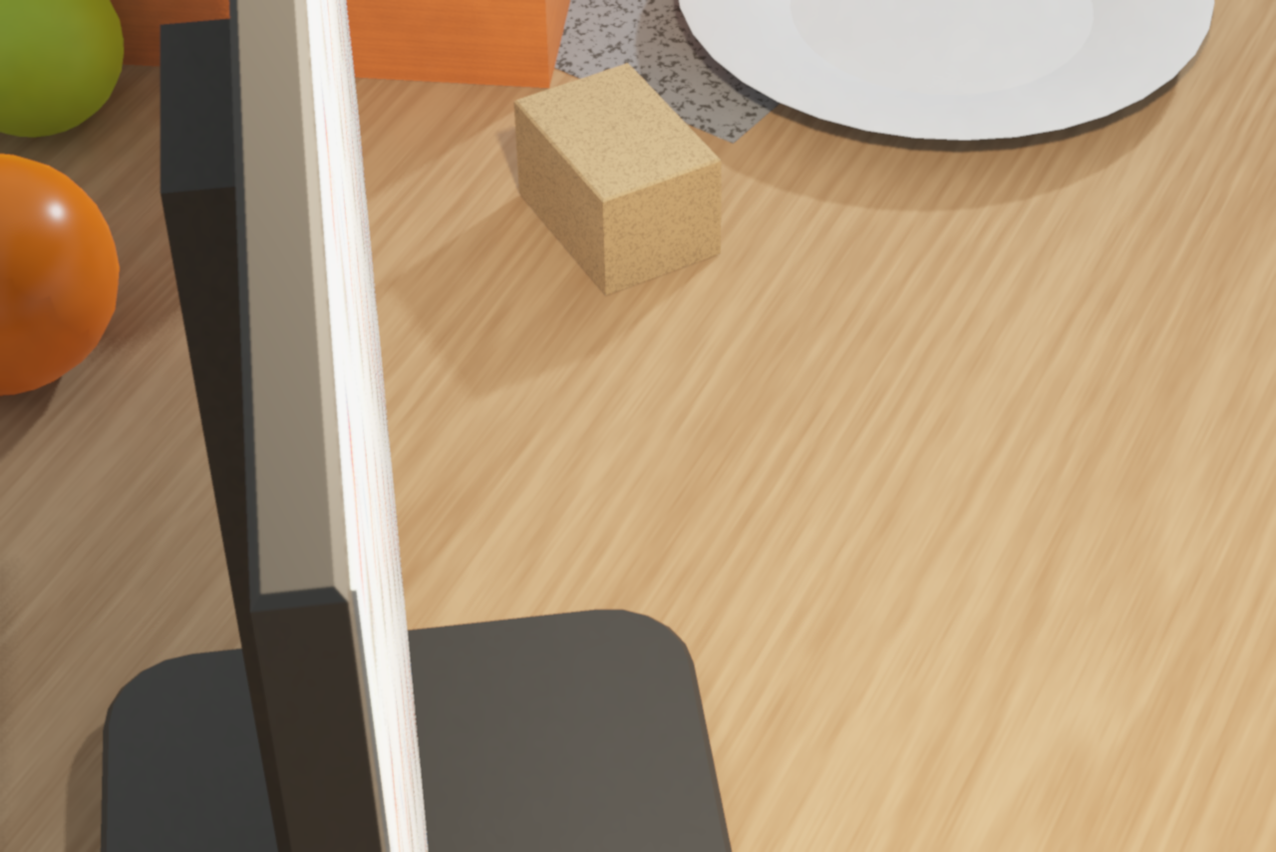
distance from camera to the box at pixel [618, 178]: 865 millimeters
range to point [694, 783]: 717 millimeters
measured distance point [694, 783] to the box at pixel [618, 178]: 235 millimeters
point [195, 568] distance from lens: 794 millimeters
distance between point [195, 568] and point [192, 406]: 74 millimeters
point [892, 330] depth value: 870 millimeters
measured depth of point [818, 94]: 945 millimeters
